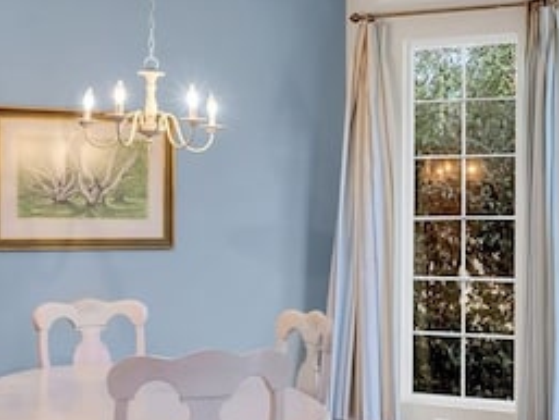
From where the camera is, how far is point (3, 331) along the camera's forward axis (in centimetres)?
444

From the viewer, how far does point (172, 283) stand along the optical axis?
474 cm

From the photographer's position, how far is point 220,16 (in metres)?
4.86

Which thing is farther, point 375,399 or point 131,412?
point 375,399

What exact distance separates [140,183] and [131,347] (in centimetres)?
79

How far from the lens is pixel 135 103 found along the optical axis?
468 cm

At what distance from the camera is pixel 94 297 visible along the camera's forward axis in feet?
15.1

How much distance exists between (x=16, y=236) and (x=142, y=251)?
0.60 meters

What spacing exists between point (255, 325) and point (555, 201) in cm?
163

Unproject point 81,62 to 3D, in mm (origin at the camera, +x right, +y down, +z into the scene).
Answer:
(-935, -697, 4594)

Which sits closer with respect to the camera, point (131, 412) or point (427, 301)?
point (131, 412)

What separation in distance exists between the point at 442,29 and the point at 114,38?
1.62 meters

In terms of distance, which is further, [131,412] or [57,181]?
[57,181]

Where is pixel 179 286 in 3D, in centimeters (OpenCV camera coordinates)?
(-49, 38, 475)

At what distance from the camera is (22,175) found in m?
4.48

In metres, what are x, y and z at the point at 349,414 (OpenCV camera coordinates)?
(0.35, 1.04, 4.82)

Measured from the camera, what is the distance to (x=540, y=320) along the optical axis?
4.28 metres

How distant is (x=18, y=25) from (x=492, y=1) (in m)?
2.24

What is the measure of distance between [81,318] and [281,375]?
5.75 feet

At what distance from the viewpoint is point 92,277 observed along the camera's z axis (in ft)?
15.1

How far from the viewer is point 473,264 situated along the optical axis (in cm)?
472
